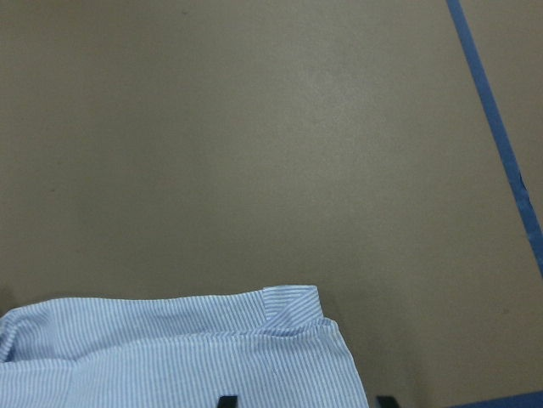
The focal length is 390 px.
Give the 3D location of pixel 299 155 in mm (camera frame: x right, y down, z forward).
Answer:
(19, -34, 282)

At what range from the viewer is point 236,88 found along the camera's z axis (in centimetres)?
30.0

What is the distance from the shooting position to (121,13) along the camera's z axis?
0.327 m

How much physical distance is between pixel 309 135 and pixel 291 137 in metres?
0.013

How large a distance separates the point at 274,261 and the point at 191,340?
0.234 ft

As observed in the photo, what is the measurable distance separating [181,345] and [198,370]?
17 mm

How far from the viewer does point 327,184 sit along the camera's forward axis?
275mm

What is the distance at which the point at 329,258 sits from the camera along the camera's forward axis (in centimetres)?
26.0

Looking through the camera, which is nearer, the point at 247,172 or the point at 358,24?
the point at 247,172

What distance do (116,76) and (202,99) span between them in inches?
2.86

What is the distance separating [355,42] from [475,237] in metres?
0.170

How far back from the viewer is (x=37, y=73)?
314 millimetres

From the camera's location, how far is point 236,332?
24.1 cm

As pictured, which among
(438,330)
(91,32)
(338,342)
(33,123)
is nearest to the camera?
(338,342)

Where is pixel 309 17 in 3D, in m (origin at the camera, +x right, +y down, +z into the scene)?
(0.029, -0.149, 0.315)

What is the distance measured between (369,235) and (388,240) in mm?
13

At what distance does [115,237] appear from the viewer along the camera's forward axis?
0.891ft

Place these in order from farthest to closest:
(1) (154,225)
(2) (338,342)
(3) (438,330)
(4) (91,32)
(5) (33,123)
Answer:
(4) (91,32) > (5) (33,123) > (1) (154,225) > (3) (438,330) > (2) (338,342)

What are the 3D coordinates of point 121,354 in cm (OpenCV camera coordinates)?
(-9.1, 9.1, 23.7)

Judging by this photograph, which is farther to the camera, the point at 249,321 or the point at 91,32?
the point at 91,32

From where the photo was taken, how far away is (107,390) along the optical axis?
0.229 metres

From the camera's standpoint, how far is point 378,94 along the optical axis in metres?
0.292

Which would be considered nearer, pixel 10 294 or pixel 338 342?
pixel 338 342
